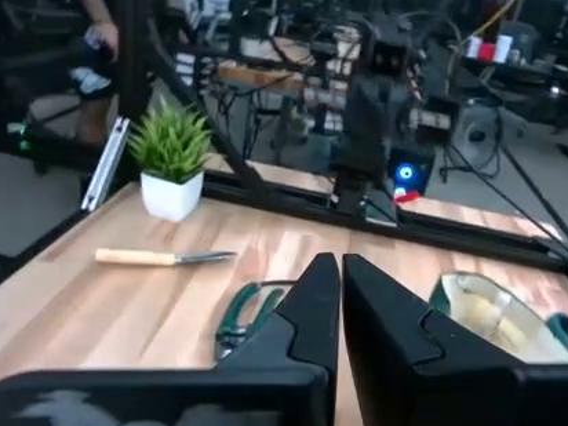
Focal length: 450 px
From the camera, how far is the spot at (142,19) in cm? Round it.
around 63 centimetres
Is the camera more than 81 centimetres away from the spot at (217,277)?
no
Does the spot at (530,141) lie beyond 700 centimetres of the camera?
no
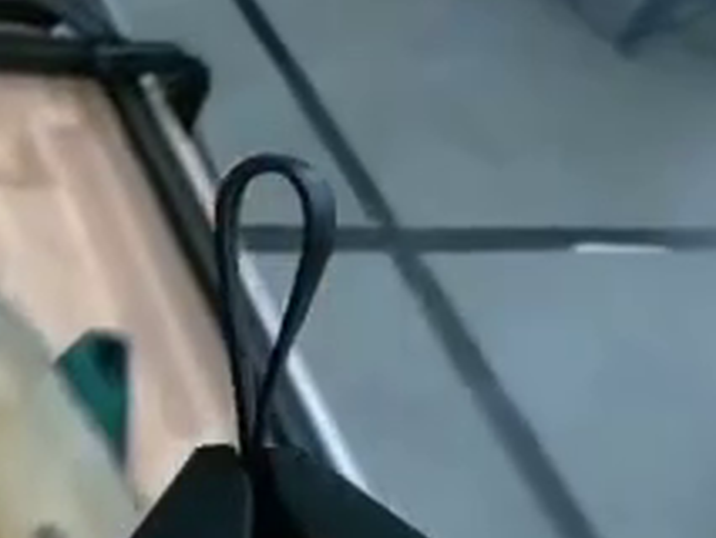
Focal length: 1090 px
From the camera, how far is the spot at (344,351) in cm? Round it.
around 199 centimetres
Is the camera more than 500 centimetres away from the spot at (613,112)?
no
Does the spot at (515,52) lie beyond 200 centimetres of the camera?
yes
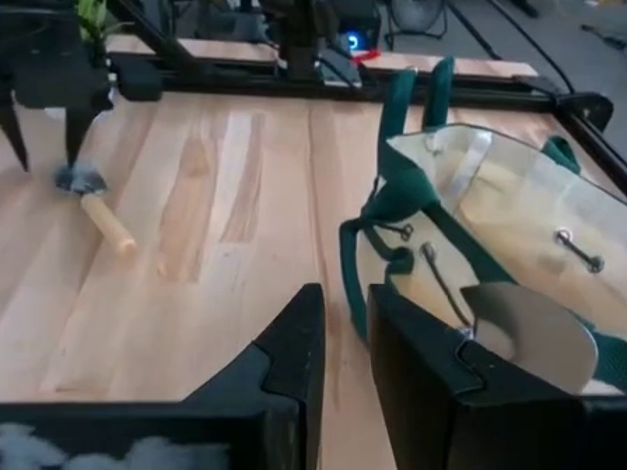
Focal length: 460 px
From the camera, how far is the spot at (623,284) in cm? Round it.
around 24 centimetres
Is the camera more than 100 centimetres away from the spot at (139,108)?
no
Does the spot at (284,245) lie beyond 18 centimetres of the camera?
yes
